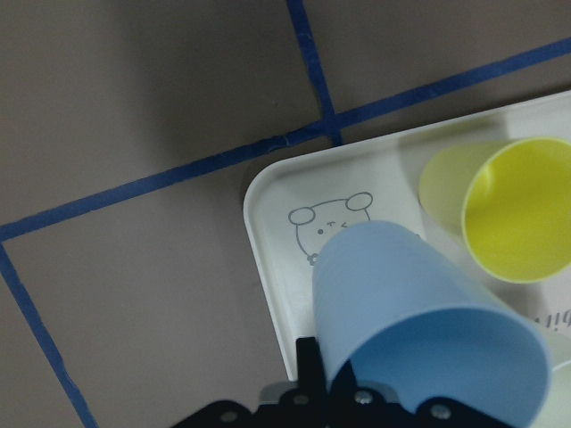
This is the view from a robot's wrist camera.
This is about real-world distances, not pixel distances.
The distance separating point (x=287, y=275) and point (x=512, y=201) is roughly 15.2 centimeters.
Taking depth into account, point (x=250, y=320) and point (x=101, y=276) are 10.6 centimeters apart.
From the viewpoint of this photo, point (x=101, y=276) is 27.9 centimeters away.
